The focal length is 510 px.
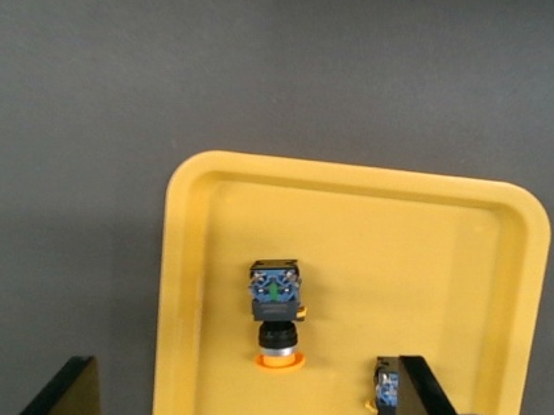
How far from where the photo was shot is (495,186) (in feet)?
1.139

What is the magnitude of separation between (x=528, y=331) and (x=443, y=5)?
0.778ft

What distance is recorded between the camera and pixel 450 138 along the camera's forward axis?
37.0cm

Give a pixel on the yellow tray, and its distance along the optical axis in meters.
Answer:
(190, 403), 0.418 meters

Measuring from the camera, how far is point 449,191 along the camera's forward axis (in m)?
0.349

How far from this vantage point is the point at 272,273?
36.9cm

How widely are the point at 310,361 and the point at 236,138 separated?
0.184 meters

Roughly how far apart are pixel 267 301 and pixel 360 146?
0.132 metres

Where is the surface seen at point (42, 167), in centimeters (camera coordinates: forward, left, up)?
(41.2, 19.1, 3.2)

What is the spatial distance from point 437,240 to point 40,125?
1.063ft

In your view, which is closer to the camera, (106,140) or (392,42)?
(392,42)

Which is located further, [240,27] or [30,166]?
[30,166]

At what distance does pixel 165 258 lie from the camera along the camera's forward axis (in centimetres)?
37.7

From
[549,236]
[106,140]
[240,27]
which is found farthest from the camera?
[106,140]

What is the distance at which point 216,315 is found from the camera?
408mm

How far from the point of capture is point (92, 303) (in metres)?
0.424

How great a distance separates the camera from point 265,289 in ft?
1.209

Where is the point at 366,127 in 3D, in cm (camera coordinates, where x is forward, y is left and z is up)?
(37.7, -6.6, 6.0)
